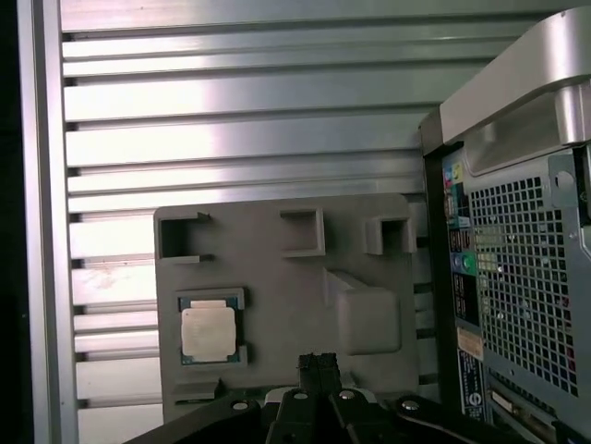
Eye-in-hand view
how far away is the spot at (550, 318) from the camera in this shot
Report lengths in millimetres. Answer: Approximately 193 mm
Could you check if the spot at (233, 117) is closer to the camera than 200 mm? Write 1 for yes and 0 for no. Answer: 0
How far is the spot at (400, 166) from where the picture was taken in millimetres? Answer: Approximately 323 mm
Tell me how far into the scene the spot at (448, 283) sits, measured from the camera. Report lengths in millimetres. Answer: Approximately 303 mm
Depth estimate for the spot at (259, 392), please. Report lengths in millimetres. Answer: Approximately 302 mm
